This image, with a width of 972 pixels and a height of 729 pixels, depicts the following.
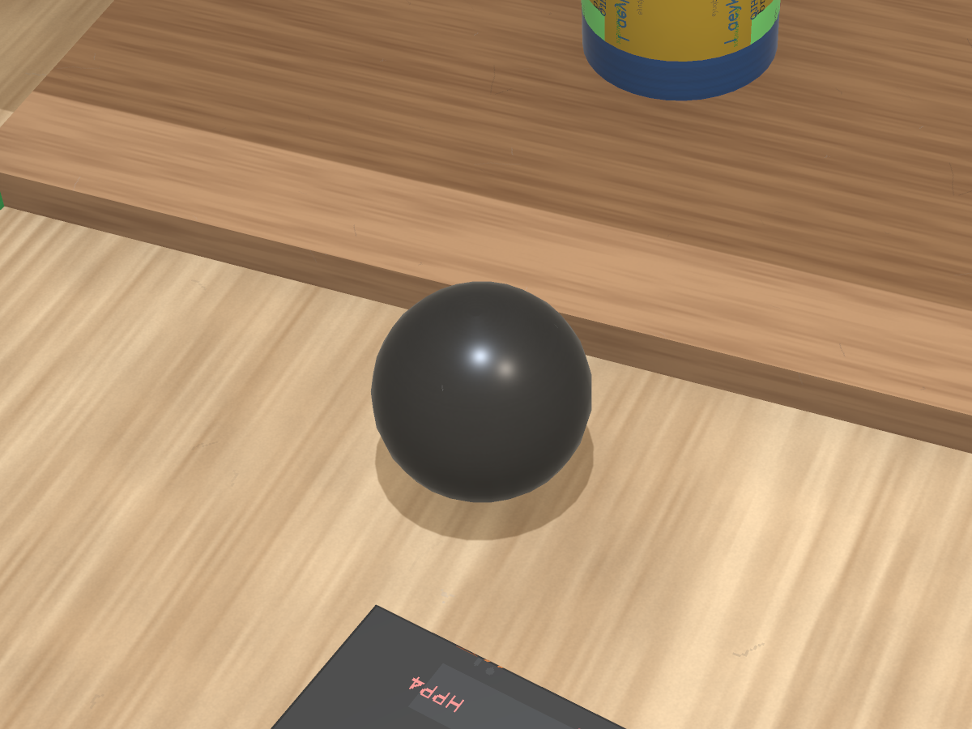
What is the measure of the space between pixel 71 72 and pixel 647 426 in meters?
0.231

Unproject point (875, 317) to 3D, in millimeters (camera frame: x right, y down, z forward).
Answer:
(106, -13, 569)

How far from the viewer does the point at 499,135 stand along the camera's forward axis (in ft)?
2.074

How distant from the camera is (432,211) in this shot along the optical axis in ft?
1.998

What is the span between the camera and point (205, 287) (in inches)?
24.07

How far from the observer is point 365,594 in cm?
52.7

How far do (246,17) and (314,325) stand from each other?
13.5 cm

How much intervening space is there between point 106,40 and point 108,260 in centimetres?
9.2

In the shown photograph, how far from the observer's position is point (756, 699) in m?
0.499

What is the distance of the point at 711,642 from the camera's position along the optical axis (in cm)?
51.1

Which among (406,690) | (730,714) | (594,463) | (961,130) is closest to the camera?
(406,690)

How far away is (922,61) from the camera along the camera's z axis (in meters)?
0.648

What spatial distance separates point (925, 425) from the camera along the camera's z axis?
55.0 cm

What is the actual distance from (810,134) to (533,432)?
16.5cm

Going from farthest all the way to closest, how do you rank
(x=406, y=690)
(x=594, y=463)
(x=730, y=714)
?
(x=594, y=463)
(x=730, y=714)
(x=406, y=690)

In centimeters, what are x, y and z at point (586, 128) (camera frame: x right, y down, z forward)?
(3.1, -7.2, 63.3)

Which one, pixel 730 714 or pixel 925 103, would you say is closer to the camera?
pixel 730 714

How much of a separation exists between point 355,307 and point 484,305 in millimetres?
92

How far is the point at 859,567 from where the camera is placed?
0.526m

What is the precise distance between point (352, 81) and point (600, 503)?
181mm

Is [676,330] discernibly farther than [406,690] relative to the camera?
Yes

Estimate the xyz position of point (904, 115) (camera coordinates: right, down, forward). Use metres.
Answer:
(0.126, -0.075, 0.629)

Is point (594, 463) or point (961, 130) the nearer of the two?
point (594, 463)
